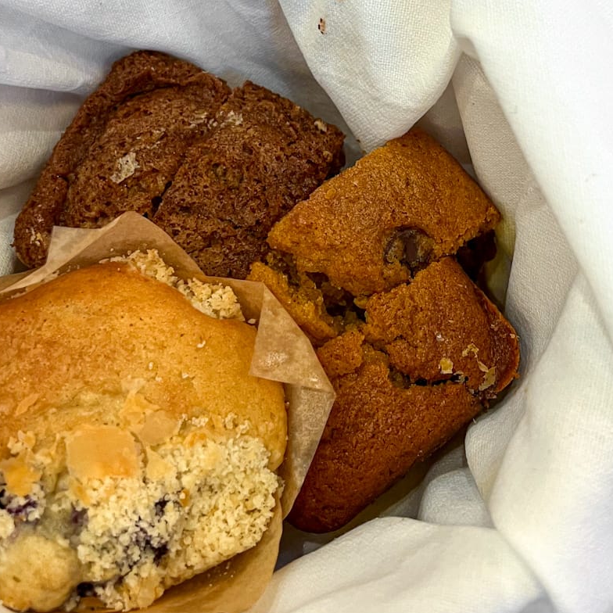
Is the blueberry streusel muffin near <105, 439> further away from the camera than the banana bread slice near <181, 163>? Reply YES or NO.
NO
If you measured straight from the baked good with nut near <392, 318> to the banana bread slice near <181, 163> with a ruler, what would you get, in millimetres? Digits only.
81
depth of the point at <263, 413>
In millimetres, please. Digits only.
342
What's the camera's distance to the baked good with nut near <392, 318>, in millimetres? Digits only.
355
